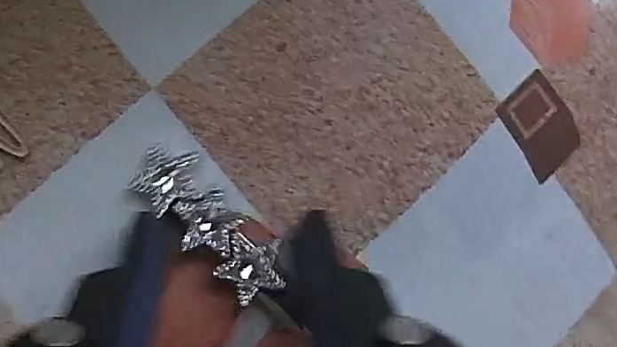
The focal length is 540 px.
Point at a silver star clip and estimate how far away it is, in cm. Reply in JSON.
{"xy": [248, 270], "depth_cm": 12.5}
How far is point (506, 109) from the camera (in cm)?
13.1
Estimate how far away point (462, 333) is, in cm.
12.3
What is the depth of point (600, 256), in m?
0.125
